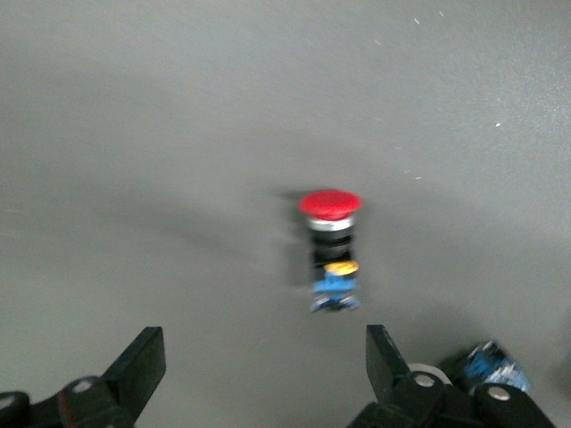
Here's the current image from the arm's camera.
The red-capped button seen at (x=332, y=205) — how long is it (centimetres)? 4.1 centimetres.
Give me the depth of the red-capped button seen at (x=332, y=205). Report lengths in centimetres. 22.0 centimetres.
